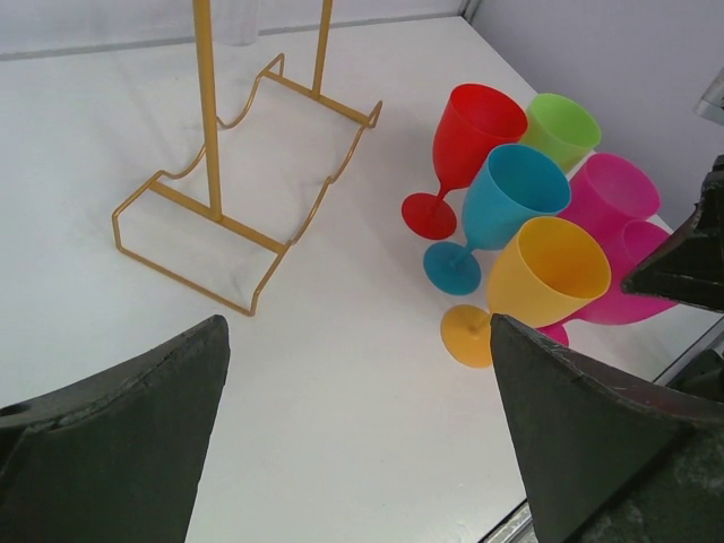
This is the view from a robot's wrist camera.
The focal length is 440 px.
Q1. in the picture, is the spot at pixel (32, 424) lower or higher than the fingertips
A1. Lower

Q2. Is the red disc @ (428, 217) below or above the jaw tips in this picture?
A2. Above

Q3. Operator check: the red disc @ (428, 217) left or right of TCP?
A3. right

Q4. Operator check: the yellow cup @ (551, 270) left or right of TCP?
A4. right

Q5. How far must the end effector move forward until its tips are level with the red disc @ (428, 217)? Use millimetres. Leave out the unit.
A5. 331

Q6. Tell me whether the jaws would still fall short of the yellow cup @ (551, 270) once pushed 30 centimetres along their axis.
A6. No

